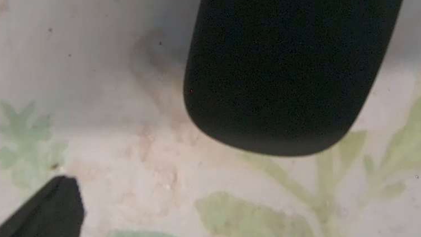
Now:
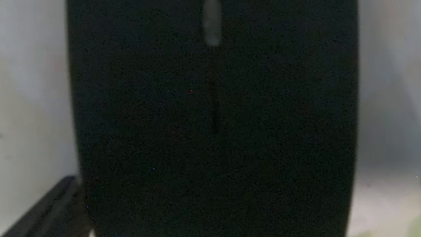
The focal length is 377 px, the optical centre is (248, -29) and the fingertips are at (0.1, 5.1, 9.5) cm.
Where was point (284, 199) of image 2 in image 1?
[337, 65]
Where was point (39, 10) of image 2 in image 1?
out of view
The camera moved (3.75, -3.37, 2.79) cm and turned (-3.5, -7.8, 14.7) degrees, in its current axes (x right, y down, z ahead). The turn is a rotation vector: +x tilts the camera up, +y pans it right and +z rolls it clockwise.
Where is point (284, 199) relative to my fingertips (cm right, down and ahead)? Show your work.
Same point in image 1: (337, 65)
Lens distortion: small
With the camera's turn undone = (337, 65) rotated by (3.5, 7.8, -14.7) degrees = (411, 12)
Disparity in y = 12 - 199 = -187 px
Pixels from centre = 12 - (-29) = 41 px
Depth = (focal length * move down - pixels from centre * move ahead) / disparity = (377 * (-3.37) - 41 * 2.79) / (-187) = (-1270.49 - 114.39) / (-187) = -1384.88 / (-187) = 7.4 cm
Right of the camera: about 0.7 cm
Down from the camera: about 4.2 cm
Offset = (right, down, depth) - fingertips = (0.7, 4.2, 7.4) - (0.1, 5.1, 9.5) = (0.6, -0.9, -2.1) cm
If I closed now, would that point be between the fingertips? maybe
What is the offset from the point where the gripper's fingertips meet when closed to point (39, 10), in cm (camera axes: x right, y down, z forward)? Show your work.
Same point in image 1: out of view, so can't triangulate
Estimated depth: about 8.9 cm
Right of the camera = (x - centre x) * depth / focal length = (39 - 248) * 8.9 / 377 = -4.9 cm
Down from the camera = (y - centre y) * depth / focal length = (10 - (-29)) * 8.9 / 377 = 0.9 cm
Offset = (right, down, depth) - fingertips = (-4.9, 0.9, 8.9) - (0.1, 5.1, 9.5) = (-5.0, -4.2, -0.6) cm
If I closed now, would that point be between the fingertips? no
